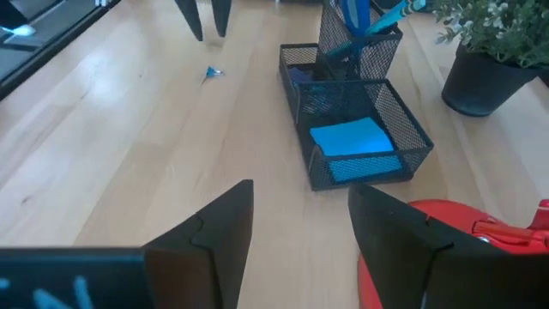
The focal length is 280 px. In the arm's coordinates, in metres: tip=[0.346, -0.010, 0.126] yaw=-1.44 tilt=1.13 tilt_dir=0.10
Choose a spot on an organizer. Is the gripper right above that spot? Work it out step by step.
Organizer: at (330, 101)
Where the gripper would land: (277, 307)
Error right in the picture ≈ 0.065 m
Error up in the picture ≈ 0.214 m
Picture right, in the arm's axes = (cos(yaw), sin(yaw)) = (cos(-1.44), sin(-1.44)) = (0.130, -0.991)
Picture up, in the arm's axes = (-sin(yaw), cos(yaw)) = (0.991, 0.130)
Move = error right × picture right + error up × picture up = 0.065 × (0.130, -0.991) + 0.214 × (0.991, 0.130) = (0.221, -0.037) m
New position = tip + move = (0.346, -0.010) + (0.221, -0.037) = (0.567, -0.047) m
Distance to move = √(0.221² + (-0.037)²) = 0.224 m
Lined up (within 0.02 m)? 0.224 ≥ 0.02, so no
